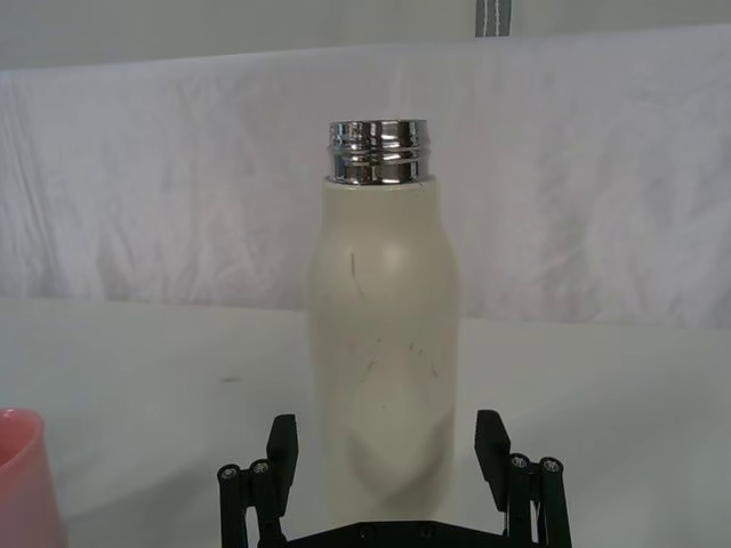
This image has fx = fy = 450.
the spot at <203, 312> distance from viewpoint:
23 inches
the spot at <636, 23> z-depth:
25 inches
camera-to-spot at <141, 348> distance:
19 inches
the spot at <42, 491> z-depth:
9 inches
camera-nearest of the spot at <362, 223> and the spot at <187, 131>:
The spot at <362, 223>
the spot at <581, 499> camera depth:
11 inches
